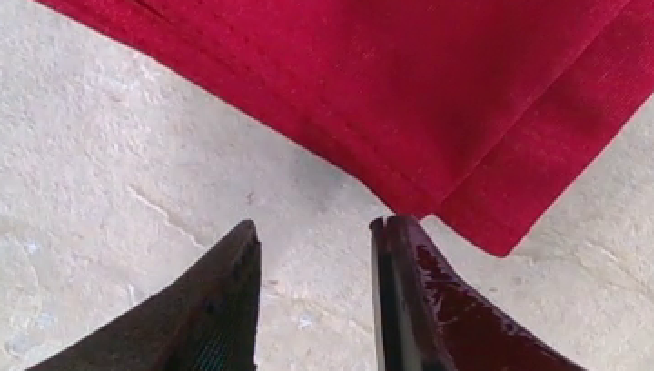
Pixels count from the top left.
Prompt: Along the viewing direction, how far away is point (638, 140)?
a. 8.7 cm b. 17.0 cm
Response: b

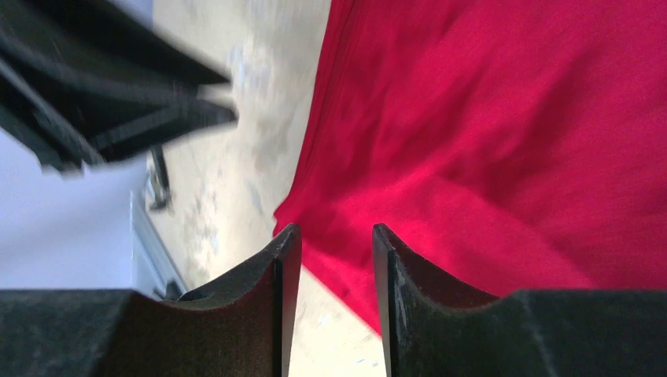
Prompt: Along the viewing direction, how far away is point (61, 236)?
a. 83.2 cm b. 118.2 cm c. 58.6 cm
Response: c

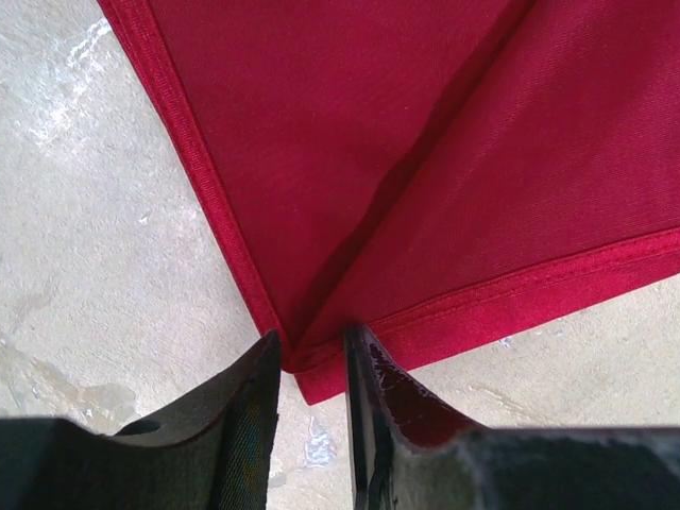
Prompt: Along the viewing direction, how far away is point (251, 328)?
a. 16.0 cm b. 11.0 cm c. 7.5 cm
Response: a

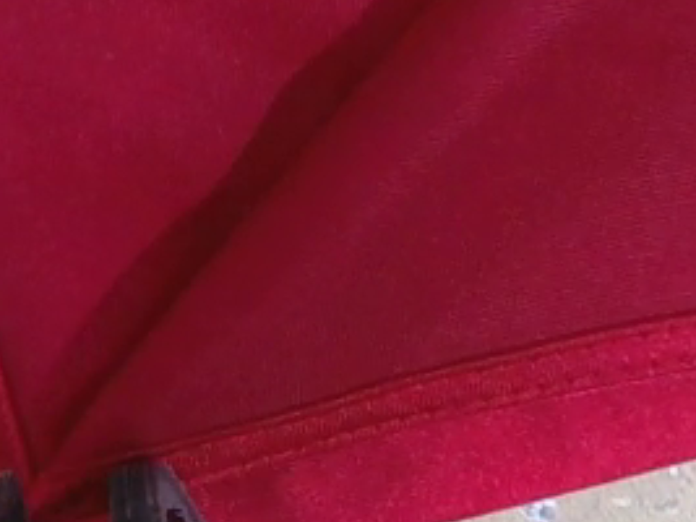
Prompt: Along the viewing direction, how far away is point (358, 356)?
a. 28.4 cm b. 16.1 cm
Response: b

